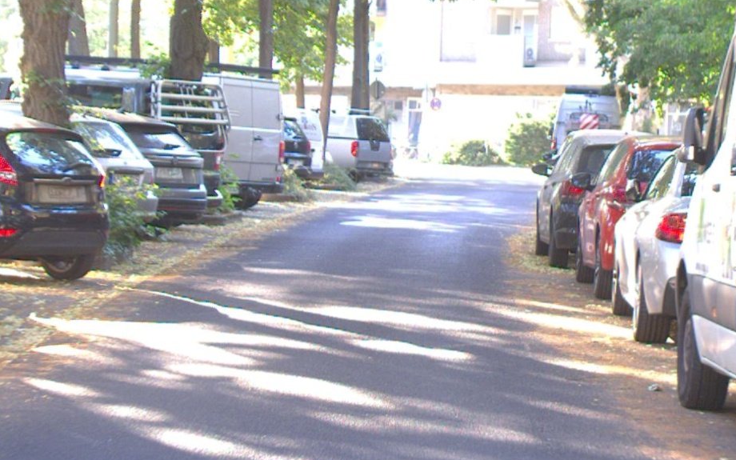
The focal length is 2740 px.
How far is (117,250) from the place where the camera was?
24010 mm

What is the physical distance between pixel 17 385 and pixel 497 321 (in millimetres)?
6349

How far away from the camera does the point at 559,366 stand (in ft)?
57.3

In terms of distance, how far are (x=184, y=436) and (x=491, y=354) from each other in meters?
5.40

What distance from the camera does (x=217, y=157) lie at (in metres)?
33.4

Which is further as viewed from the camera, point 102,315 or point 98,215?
point 98,215

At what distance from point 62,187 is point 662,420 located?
32.5 feet

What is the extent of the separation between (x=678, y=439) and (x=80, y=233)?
35.7ft

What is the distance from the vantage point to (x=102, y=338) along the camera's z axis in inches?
727

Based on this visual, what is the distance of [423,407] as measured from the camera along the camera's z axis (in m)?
14.9

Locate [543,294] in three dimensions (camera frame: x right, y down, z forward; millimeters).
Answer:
(1558, 567, 24364)

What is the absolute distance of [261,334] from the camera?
1923 cm

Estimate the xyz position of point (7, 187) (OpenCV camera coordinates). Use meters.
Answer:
(-3.07, -0.36, 23.29)

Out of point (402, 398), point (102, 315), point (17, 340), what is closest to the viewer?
point (402, 398)

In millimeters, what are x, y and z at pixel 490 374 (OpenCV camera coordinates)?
(738, 865, 16682)

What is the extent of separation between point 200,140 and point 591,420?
63.8 ft

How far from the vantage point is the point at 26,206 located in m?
23.3

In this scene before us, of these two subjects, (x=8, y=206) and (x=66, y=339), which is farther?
(x=8, y=206)

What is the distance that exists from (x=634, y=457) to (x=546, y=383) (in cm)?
341

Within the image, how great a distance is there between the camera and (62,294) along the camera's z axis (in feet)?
73.9

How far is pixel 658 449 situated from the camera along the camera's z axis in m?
13.2

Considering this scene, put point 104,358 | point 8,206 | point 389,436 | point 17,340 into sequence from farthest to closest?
point 8,206 → point 17,340 → point 104,358 → point 389,436

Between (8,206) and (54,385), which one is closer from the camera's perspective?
(54,385)
